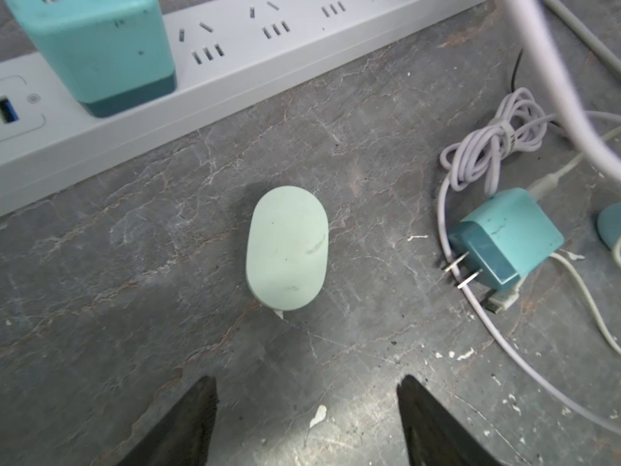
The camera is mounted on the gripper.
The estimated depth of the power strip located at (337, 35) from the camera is 163 mm.
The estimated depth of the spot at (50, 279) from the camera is 123 mm.
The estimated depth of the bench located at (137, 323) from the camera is 127 mm.
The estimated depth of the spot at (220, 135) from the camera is 159 mm.
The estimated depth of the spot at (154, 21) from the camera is 92 mm.
